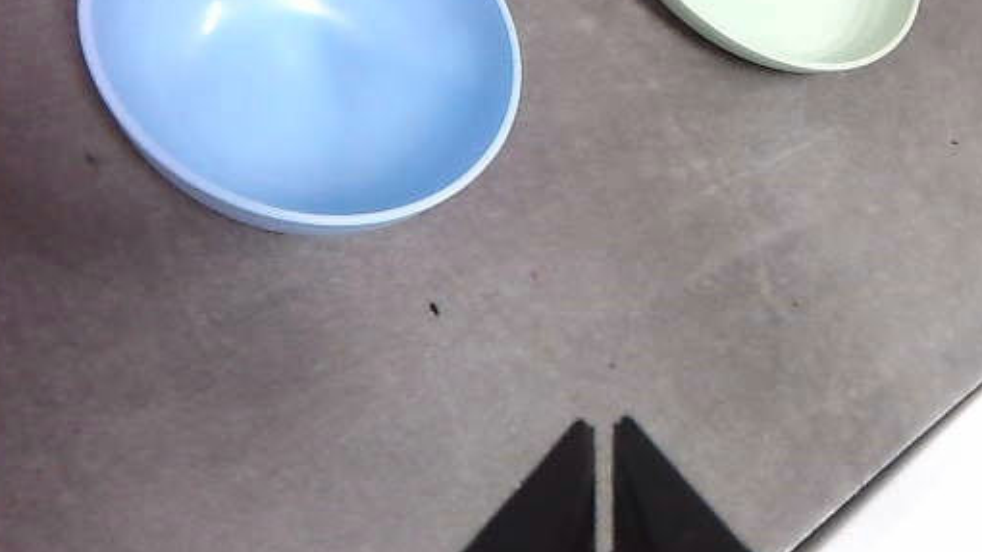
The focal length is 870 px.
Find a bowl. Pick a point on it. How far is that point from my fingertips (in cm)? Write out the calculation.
Where the fingertips would meet: pixel (612, 445), depth ≈ 12.3 cm
Bowl: pixel (299, 39), depth ≈ 33.1 cm
Ahead = object depth - fingertip depth = 33.1 - 12.3 = 20.8 cm
Right of the fingertips ≈ -11.7 cm
Down from the fingertips ≈ -10.4 cm
Straight-line distance = √(ahead² + right² + down²) = √(20.8² + (-11.7)² + (-10.4)²) = 26.0 cm
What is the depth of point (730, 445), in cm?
36.0
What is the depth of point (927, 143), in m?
0.481
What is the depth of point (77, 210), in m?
0.286
